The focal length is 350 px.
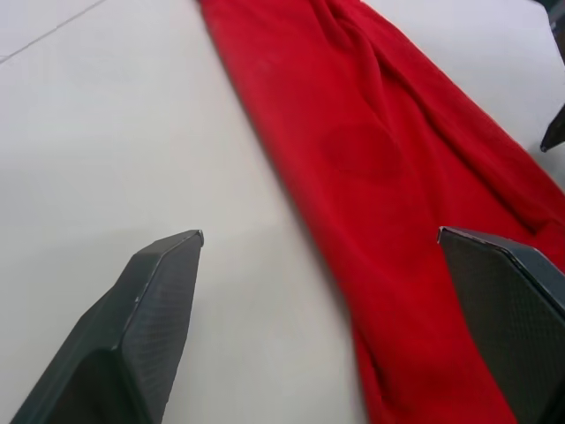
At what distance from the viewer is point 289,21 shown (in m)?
0.23

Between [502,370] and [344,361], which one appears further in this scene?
[344,361]

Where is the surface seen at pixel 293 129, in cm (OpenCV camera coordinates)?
(0.6, -4.0, 17.2)

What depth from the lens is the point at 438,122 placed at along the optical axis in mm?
210

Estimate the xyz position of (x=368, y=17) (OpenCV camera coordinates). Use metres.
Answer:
(0.065, -0.147, 0.261)

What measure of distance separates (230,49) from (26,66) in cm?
10.5

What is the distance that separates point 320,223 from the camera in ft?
0.47

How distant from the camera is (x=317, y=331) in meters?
0.12

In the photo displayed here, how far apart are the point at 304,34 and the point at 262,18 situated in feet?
0.09

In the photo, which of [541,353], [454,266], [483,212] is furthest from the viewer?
[483,212]

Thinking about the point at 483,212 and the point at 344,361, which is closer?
the point at 344,361

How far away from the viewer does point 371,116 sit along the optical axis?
192 millimetres

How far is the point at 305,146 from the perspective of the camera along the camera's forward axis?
0.17 meters

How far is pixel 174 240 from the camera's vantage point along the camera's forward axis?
88mm

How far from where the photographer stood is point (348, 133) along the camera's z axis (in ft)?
0.59

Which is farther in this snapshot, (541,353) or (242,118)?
(242,118)

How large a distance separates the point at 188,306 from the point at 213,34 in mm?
196

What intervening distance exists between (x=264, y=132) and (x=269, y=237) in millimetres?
61

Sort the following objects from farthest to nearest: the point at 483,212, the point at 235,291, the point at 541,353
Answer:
the point at 483,212 > the point at 235,291 > the point at 541,353

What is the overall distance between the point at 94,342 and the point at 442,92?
240 mm

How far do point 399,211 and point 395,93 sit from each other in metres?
0.10

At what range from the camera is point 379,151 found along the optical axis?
0.585 feet

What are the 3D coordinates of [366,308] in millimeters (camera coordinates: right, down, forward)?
(30, 35, 124)
